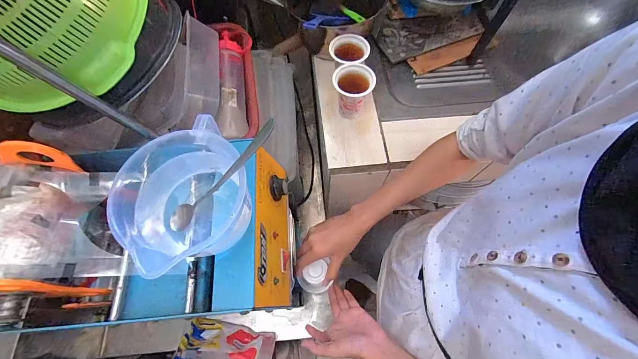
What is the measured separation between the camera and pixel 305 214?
656 millimetres

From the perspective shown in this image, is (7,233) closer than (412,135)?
Yes

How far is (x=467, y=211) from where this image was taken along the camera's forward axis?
339 mm

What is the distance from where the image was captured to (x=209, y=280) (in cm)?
31.3

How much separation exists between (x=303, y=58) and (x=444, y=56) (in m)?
0.38

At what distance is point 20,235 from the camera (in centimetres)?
28.1

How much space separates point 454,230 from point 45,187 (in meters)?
0.48

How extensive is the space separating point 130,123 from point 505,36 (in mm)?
944

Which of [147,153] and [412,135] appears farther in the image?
[412,135]

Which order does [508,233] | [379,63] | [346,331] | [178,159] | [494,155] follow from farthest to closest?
[379,63]
[346,331]
[494,155]
[178,159]
[508,233]

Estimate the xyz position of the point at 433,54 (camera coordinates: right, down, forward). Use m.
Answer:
(0.246, -0.269, 0.604)

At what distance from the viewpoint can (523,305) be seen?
0.721 ft

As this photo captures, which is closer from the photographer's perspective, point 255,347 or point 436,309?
point 436,309

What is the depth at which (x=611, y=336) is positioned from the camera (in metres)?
0.17

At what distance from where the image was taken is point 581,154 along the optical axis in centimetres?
21.5

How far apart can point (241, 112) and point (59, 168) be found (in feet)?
0.82

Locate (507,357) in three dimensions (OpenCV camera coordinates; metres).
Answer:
(0.147, 0.139, 0.219)

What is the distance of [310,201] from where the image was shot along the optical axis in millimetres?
676

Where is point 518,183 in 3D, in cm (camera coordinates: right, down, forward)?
(18.8, 0.4, 26.4)

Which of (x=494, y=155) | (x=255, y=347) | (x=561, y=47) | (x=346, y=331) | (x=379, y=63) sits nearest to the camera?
(x=494, y=155)

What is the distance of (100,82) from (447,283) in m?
0.45

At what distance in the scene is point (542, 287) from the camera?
211 mm

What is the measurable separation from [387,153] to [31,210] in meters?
0.48
